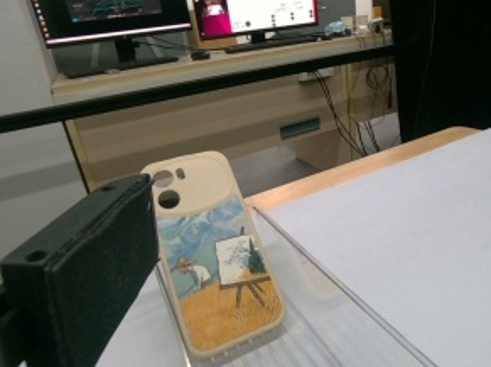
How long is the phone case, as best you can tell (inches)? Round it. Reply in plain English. around 6in
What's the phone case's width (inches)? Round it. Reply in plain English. 3in or so.
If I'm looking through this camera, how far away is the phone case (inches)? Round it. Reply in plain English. Depth: 11in.
